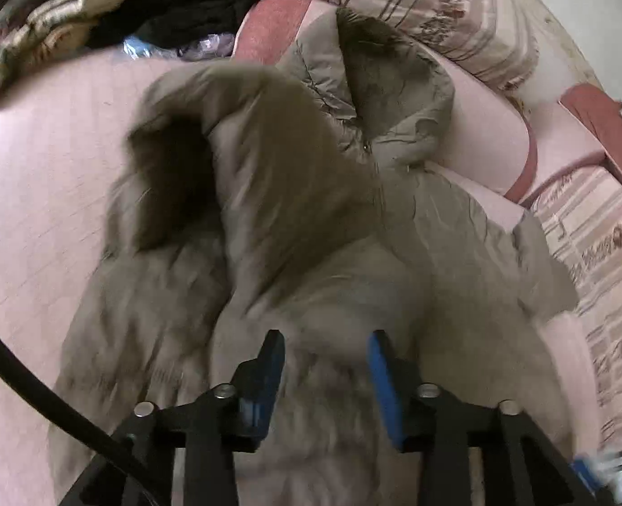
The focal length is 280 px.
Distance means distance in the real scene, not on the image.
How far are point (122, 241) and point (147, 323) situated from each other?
0.06 m

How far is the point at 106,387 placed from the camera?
0.11m

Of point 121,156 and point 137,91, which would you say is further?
point 137,91

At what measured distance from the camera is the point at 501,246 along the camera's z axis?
0.34 meters

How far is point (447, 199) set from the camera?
35.9 cm

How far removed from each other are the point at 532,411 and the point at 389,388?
26.9 cm

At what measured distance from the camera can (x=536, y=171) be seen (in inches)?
22.17

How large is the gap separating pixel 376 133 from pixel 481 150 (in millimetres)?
329

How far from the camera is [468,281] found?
28.6cm

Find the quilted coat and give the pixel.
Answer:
(285,235)

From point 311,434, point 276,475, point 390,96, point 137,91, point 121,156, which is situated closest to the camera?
point 276,475

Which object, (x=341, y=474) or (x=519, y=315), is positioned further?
(x=519, y=315)

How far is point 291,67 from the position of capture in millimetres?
303

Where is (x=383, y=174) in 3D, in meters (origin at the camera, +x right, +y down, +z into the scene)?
(0.090, -0.100, 0.334)

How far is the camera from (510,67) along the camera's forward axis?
0.40m

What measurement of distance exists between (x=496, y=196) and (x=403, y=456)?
60.6 cm

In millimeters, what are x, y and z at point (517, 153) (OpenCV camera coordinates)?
(509, -259, 521)

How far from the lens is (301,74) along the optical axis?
1.008ft
